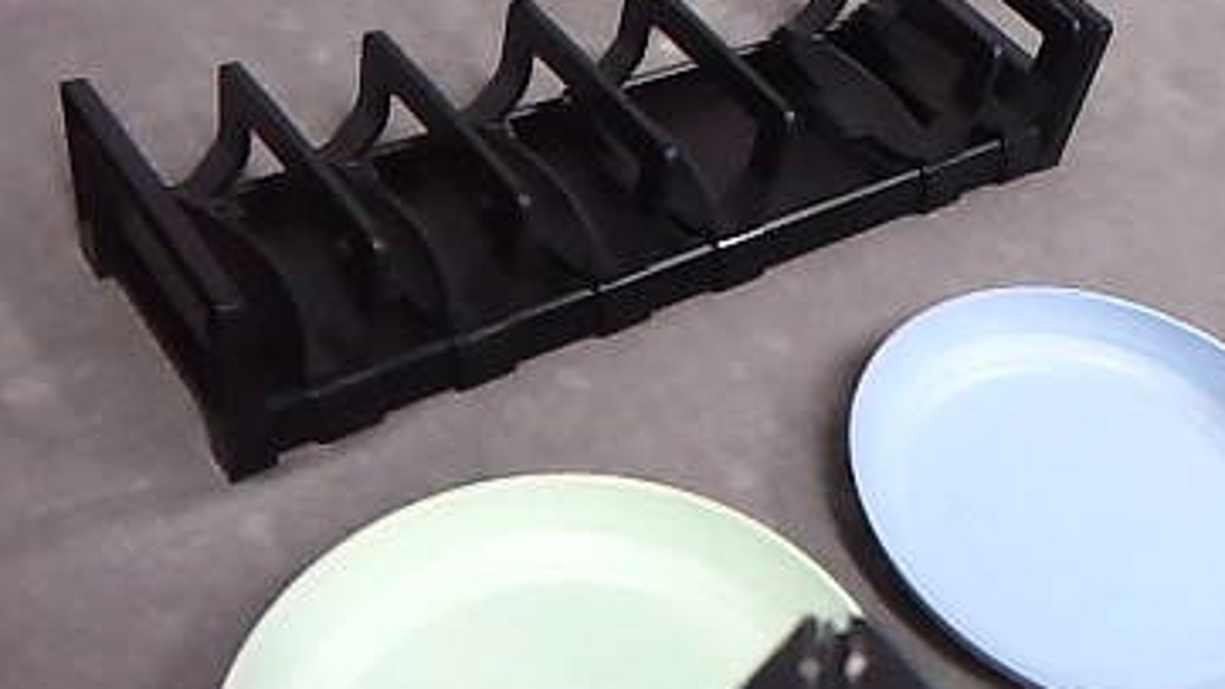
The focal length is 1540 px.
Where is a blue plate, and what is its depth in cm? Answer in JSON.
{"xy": [1114, 507], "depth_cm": 57.8}
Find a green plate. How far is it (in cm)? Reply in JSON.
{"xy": [503, 660], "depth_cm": 47.7}
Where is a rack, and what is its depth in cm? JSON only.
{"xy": [374, 273], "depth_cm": 49.6}
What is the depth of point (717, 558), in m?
0.504
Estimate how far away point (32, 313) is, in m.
0.532
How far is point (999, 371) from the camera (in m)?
0.613
